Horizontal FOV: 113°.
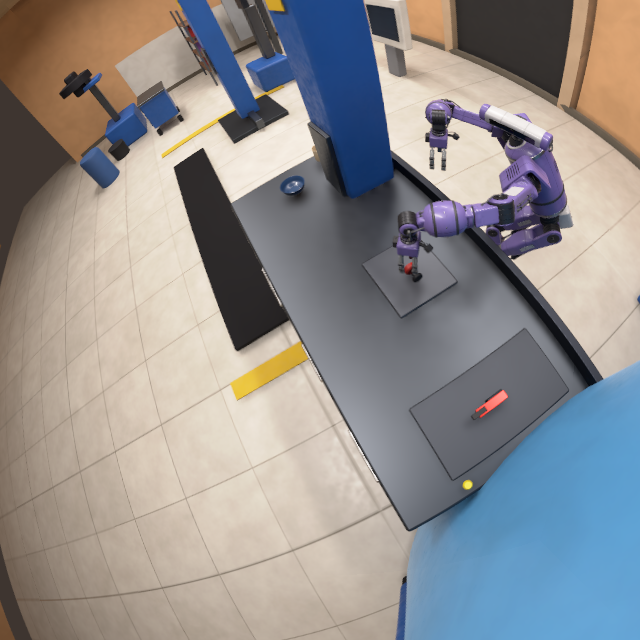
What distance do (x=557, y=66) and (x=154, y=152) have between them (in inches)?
237.42

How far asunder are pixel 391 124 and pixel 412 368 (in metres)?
3.10

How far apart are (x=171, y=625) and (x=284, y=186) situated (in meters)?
3.46

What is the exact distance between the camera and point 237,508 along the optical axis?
1980mm

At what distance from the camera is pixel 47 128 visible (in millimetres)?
4734

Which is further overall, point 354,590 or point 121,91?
point 121,91

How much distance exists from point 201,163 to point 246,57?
4179mm

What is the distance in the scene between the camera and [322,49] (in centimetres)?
88.8

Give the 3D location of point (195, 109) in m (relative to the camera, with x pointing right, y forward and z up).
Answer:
(-2.246, 4.717, 3.797)

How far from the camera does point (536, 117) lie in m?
2.72

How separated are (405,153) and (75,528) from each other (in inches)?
202.10

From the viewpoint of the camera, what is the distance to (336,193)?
165.8 centimetres

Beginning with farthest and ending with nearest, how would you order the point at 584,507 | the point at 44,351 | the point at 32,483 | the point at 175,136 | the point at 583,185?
the point at 175,136 > the point at 44,351 > the point at 32,483 > the point at 583,185 > the point at 584,507

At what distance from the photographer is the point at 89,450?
8.150 ft

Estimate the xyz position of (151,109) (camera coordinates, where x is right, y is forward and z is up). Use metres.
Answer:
(-2.827, 4.146, 3.532)

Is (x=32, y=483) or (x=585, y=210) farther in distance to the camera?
(x=32, y=483)

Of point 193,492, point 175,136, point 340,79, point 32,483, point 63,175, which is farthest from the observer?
point 63,175

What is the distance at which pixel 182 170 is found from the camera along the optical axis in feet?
12.28

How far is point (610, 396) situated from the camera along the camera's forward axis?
0.57m

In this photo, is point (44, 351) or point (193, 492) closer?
point (193, 492)

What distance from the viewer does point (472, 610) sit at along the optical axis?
15.89 inches

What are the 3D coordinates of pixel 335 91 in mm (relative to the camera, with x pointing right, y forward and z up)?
(61, 1061, 899)

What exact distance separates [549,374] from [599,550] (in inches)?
37.55
